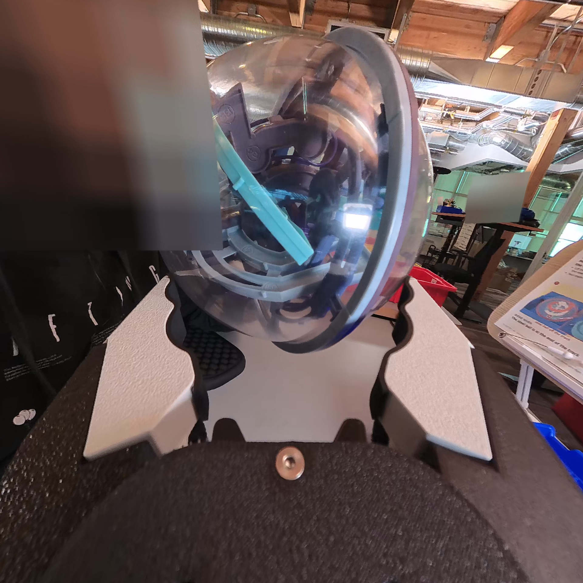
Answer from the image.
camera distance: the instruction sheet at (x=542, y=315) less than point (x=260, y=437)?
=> no
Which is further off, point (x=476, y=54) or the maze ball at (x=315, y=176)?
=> Point (x=476, y=54) is further.
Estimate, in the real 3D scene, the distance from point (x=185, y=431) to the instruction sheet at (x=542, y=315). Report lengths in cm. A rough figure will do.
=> Roughly 58 centimeters in a straight line.
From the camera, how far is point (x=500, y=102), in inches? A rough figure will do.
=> Somewhere near 120 inches.
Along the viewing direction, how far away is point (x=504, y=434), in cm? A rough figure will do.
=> 6 centimeters, roughly.
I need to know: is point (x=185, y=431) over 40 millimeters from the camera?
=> yes
